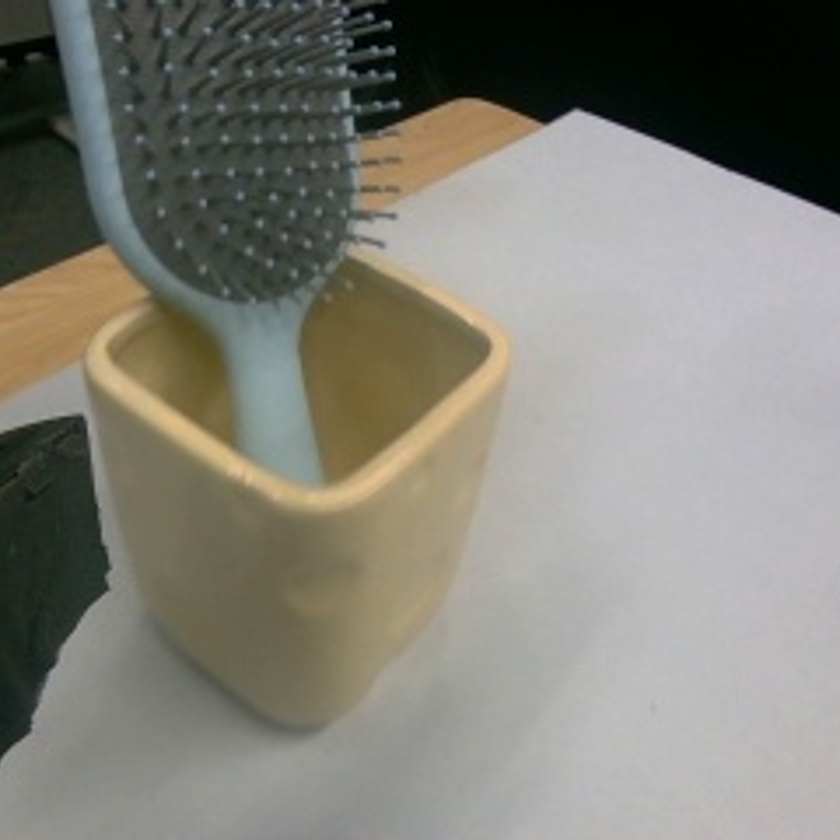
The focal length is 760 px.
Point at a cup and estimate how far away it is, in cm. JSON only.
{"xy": [292, 575], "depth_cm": 16.4}
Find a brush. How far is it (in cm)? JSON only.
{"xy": [215, 82], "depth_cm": 17.2}
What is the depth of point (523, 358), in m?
0.363
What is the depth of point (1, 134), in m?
1.746
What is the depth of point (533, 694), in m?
0.243
